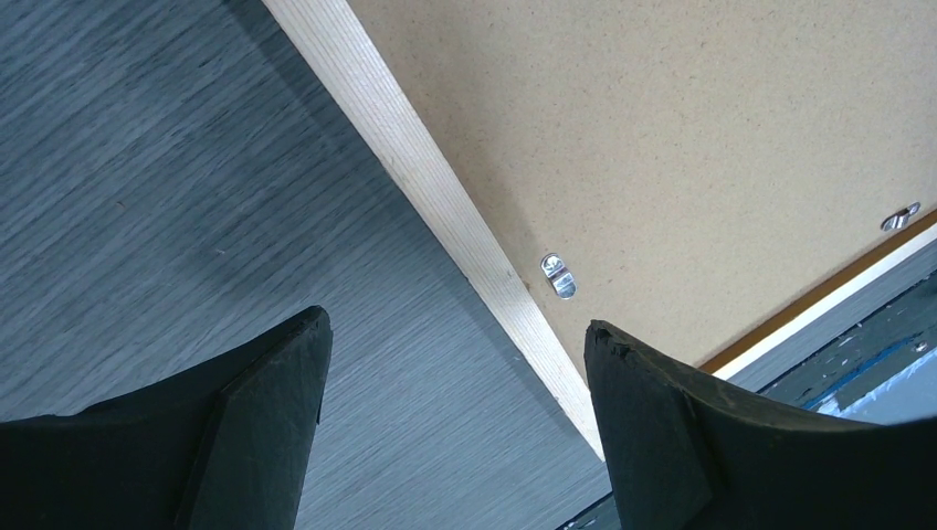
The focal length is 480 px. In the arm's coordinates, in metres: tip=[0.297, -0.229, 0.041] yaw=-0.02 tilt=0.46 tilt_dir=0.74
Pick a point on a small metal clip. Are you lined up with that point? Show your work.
Small metal clip: pixel (560, 278)
Going straight down, the gripper lands at: (430, 275)
Error right in the image ≈ 0.051 m
Error up in the image ≈ -0.009 m
Image right, in the arm's axes = (cos(yaw), sin(yaw)) = (cos(-0.02), sin(-0.02)) = (1.000, -0.020)
Image up, in the arm's axes = (-sin(yaw), cos(yaw)) = (0.020, 1.000)
Move = error right · image right + error up · image up = 0.051 · (1.000, -0.020) + (-0.009) · (0.020, 1.000) = (0.051, -0.010) m
Target = tip + move = (0.297, -0.229) + (0.051, -0.010) = (0.348, -0.239) m
Length of the move = √(0.051² + (-0.010)²) = 0.052 m
Lined up (within 0.02 m)? 0.052 ≥ 0.02, so no
